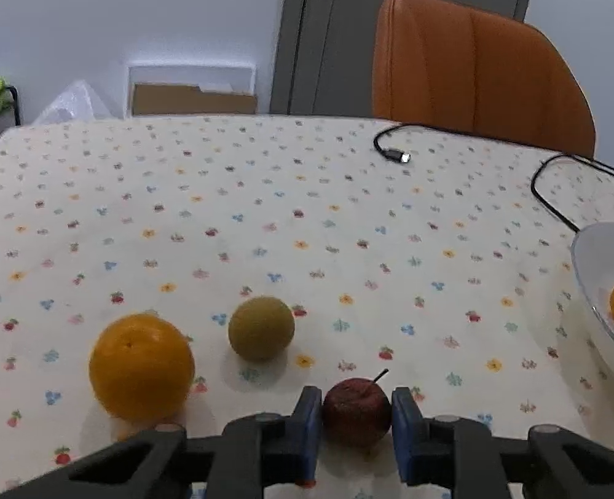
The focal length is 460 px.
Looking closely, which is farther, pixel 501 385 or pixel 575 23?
pixel 575 23

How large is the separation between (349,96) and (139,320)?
1.585 m

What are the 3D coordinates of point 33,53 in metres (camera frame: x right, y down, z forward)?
(-1.028, -0.739, 1.364)

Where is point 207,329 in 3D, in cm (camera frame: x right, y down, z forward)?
(-4.5, 3.5, 19.9)

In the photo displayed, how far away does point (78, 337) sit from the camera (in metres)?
0.184

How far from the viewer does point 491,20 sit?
63.5cm

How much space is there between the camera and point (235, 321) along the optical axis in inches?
7.12

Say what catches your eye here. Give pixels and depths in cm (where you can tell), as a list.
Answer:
- orange chair [475, 70]: 63.1 cm
- black cable [535, 187]
- green-brown round fruit [261, 327]: 17.8 cm
- small dark red apple [356, 410]: 14.1 cm

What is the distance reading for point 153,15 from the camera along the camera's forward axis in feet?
4.527

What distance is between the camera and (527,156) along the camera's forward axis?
1.539 feet

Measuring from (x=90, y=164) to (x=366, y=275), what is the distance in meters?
0.234

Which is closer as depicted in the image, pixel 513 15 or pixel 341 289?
pixel 341 289

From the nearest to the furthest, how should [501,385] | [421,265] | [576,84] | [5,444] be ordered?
[5,444], [501,385], [421,265], [576,84]

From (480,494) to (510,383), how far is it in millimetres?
139

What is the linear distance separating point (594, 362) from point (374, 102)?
390mm

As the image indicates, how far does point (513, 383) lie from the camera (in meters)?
0.187

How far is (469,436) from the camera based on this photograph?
89 millimetres

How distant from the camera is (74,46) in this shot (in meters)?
1.386
